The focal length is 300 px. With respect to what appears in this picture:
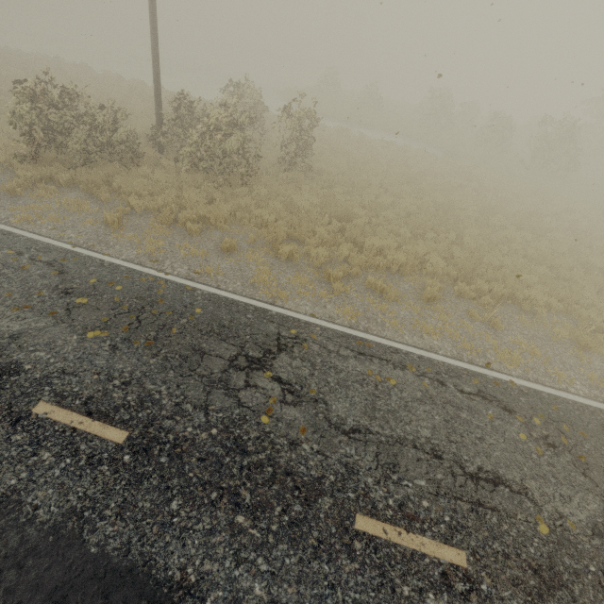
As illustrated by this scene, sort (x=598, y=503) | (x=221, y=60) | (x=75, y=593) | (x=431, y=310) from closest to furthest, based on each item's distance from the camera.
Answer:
1. (x=75, y=593)
2. (x=598, y=503)
3. (x=431, y=310)
4. (x=221, y=60)

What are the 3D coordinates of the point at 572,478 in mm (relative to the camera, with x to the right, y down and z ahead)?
(4526, 2962, 5055)

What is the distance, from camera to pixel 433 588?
3727 mm

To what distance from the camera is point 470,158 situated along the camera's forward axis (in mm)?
21125

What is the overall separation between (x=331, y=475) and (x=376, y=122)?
28623 millimetres

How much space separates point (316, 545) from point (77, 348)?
504cm

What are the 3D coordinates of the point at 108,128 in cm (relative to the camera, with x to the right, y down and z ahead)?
(-688, -615, 1072)

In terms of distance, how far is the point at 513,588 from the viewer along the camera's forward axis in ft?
12.6

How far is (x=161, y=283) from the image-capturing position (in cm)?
714

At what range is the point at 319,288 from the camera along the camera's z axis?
820cm

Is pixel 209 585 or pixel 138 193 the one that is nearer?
pixel 209 585

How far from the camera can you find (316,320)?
7.05m

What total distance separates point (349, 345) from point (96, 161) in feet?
38.9

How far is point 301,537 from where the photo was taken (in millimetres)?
3898

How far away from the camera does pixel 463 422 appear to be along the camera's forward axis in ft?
18.2

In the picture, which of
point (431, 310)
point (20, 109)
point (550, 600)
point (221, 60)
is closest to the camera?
point (550, 600)

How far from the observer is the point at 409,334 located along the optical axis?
7.37 metres

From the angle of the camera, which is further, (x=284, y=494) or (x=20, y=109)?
(x=20, y=109)

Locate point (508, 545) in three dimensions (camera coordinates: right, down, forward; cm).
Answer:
(285, 338, 418)

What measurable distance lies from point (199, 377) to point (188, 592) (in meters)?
2.82

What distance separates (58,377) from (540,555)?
7.68 meters

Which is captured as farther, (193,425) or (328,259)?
(328,259)

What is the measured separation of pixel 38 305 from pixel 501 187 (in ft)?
70.5
